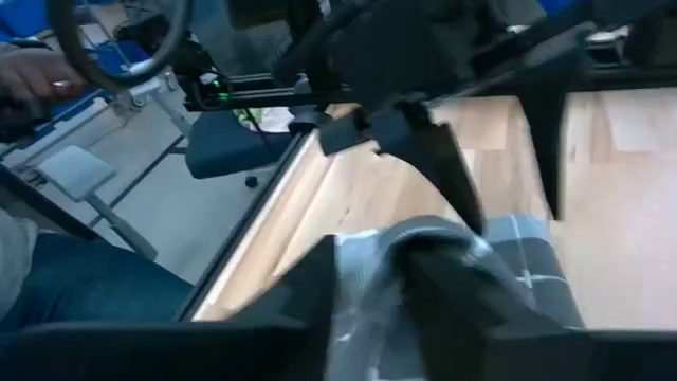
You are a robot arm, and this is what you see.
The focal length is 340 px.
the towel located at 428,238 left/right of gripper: Right
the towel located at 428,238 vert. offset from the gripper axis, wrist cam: Up: 7 millimeters
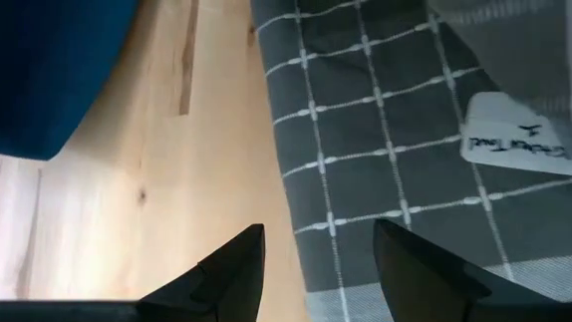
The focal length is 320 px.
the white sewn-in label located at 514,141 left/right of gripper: Right
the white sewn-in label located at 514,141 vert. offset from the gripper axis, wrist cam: Up: 26 millimeters
